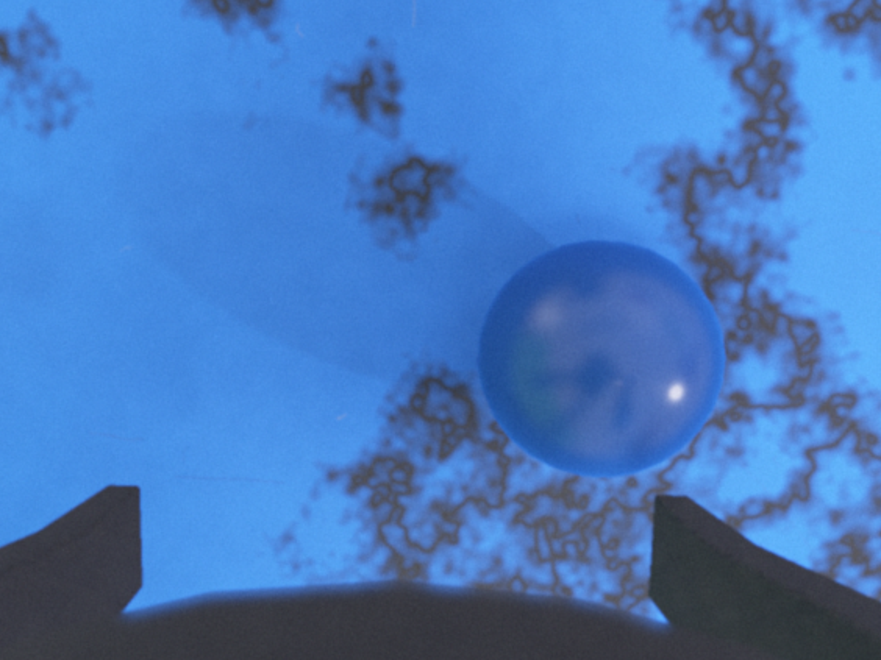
the spot at pixel 614,568 ahead of fingertips along the gripper's axis ... 7 centimetres
the ball left or right of hand ... Right
wrist-cam vertical offset from the gripper axis to the ball ... 3 centimetres up
distance, fingertips to the spot at pixel 869,173 ... 16 centimetres
